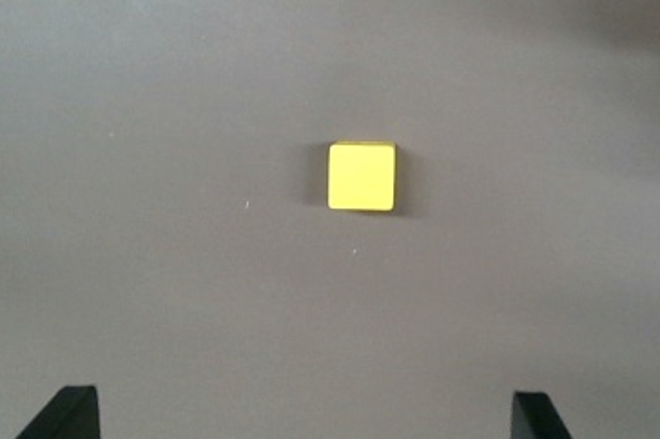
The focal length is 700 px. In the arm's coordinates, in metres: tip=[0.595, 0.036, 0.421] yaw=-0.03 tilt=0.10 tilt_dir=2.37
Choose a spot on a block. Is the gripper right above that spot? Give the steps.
Block: at (361, 178)
Going straight down, the gripper lands at: (375, 207)
Error right in the picture ≈ -0.011 m
Error up in the picture ≈ 0.023 m
Picture right, in the arm's axes = (cos(yaw), sin(yaw)) = (cos(-0.03), sin(-0.03)) = (1.000, -0.030)
Picture up, in the arm's axes = (-sin(yaw), cos(yaw)) = (0.030, 1.000)
Move = error right × picture right + error up × picture up = -0.011 × (1.000, -0.030) + 0.023 × (0.030, 1.000) = (-0.010, 0.023) m
Goal = tip + move = (0.595, 0.036) + (-0.010, 0.023) = (0.585, 0.059) m
Length of the move = √((-0.010)² + 0.023²) = 0.025 m
Lined up (within 0.02 m)? 0.025 ≥ 0.02, so no
